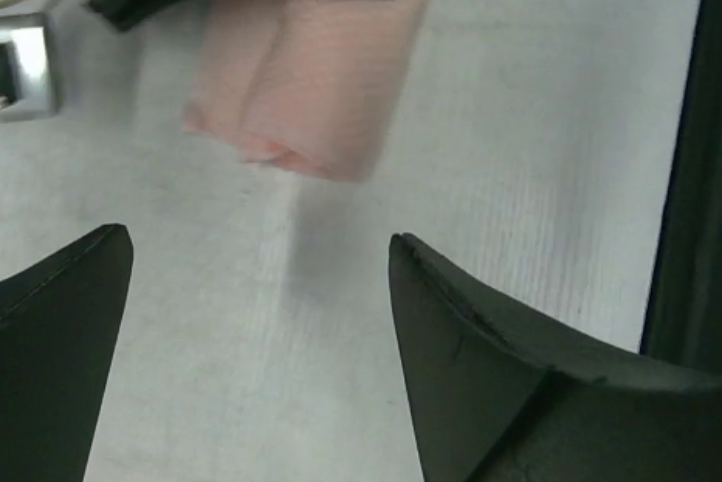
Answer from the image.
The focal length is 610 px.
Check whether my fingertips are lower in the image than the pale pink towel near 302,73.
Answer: Yes
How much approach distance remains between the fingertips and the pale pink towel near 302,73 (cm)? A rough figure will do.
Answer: 12
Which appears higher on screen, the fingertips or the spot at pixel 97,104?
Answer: The spot at pixel 97,104
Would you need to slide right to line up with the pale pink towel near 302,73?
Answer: Yes
